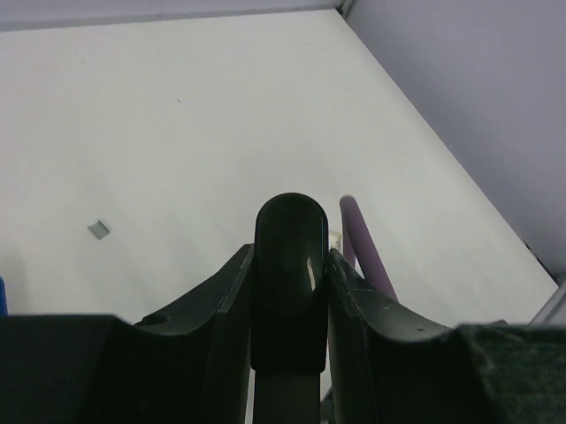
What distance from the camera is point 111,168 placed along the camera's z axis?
1.351ft

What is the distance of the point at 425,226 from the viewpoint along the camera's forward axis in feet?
1.80

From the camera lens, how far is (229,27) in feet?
2.00

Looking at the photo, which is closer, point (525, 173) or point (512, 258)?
point (512, 258)

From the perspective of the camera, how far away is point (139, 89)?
47.9 cm

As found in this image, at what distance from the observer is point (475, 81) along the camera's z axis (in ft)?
2.12

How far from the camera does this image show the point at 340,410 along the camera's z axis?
104 mm

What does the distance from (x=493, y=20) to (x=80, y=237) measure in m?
0.71

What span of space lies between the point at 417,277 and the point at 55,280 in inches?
17.58

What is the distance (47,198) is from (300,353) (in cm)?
37.0

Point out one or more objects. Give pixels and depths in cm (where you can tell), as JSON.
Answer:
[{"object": "purple cable", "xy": [362, 243]}, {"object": "small grey scrap", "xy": [99, 230], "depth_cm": 37.3}]

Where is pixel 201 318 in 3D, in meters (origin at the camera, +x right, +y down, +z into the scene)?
(-0.019, 0.023, 0.075)

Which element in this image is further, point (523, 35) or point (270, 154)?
point (523, 35)

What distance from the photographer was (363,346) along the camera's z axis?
0.07m

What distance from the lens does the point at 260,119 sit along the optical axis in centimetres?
53.1

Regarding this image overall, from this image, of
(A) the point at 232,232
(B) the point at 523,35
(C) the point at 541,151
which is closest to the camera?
(A) the point at 232,232

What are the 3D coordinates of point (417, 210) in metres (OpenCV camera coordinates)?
(0.211, -0.003, 0.559)

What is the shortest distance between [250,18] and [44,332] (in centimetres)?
72.2
